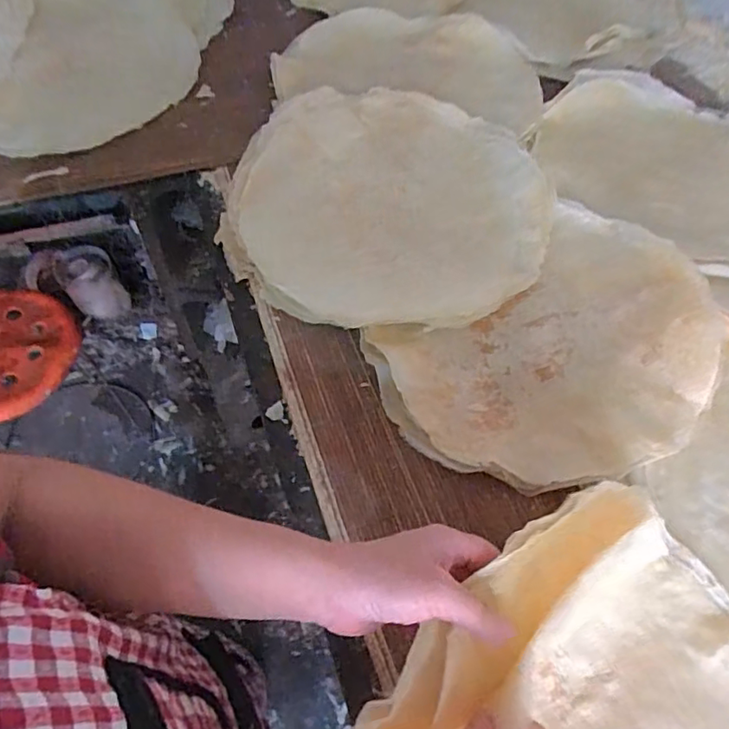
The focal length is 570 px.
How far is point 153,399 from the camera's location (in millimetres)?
1348

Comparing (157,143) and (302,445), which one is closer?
(302,445)

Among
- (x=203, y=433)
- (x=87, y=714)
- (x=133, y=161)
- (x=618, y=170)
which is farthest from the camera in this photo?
(x=203, y=433)

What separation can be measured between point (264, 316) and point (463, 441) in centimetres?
24.0

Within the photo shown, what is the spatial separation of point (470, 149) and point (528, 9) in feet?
0.930

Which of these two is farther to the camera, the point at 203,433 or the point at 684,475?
the point at 203,433

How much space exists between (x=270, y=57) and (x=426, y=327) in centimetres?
43.4

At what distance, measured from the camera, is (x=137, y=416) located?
133.5 cm

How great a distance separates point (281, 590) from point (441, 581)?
0.287 feet

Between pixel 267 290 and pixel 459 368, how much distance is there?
0.215 meters

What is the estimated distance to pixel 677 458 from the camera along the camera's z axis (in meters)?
0.517

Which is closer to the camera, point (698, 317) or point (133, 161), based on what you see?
point (698, 317)

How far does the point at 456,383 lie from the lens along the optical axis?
55.2cm

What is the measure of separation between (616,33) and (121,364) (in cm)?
120.4

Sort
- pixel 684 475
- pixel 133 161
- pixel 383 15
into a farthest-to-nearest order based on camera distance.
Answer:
1. pixel 383 15
2. pixel 133 161
3. pixel 684 475

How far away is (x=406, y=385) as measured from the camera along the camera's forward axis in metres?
0.536

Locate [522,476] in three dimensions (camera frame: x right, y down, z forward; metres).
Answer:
(0.139, 0.099, 0.498)

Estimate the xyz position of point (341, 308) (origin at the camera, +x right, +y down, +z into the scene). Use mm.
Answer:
(-23, -57, 575)

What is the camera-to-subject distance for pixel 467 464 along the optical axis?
50.2cm

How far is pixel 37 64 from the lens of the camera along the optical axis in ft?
2.403

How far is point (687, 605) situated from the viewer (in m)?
0.450

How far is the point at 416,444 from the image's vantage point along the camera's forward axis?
1.692ft

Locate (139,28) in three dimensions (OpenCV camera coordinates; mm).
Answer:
(-300, -449, 757)
